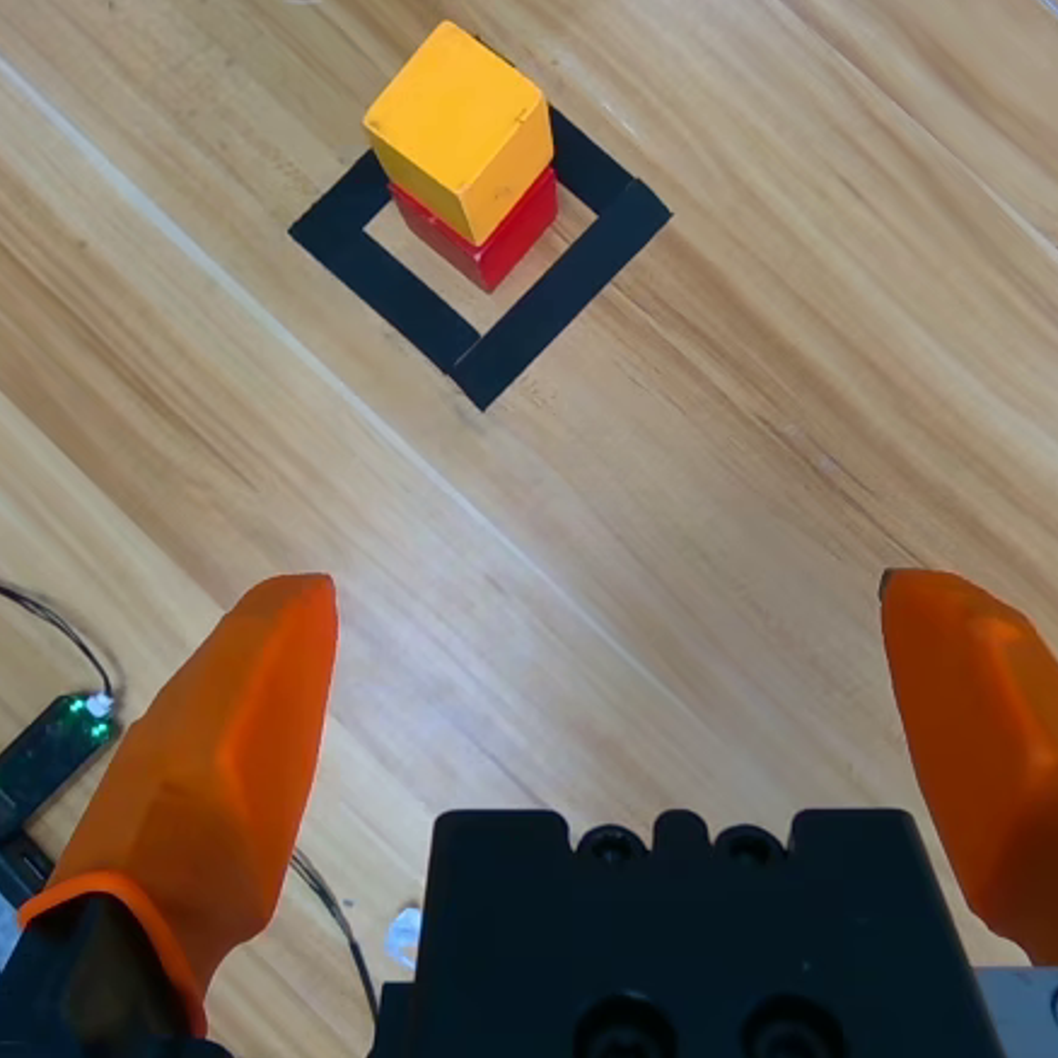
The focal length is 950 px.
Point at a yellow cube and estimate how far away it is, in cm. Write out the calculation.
Pixel: (457, 126)
Edges: (394, 77), (530, 186)
Size in the image = sqrt((530 - 394)**2 + (186 - 77)**2) = 174 px
Physical size ~ 5.2 cm
Distance = focal length * physical size / size in the image = 950 * 5.2 / 174 = 28.4 cm
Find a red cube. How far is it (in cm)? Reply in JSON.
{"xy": [484, 264], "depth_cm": 32.6}
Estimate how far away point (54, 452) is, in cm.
35.4
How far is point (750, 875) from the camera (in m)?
0.08
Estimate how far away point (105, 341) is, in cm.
35.5
